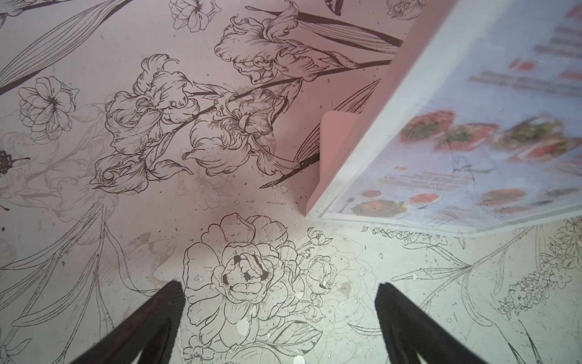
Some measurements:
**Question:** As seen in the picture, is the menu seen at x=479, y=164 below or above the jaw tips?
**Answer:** above

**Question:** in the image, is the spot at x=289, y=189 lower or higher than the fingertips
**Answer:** higher

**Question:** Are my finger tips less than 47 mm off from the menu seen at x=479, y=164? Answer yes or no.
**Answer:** no

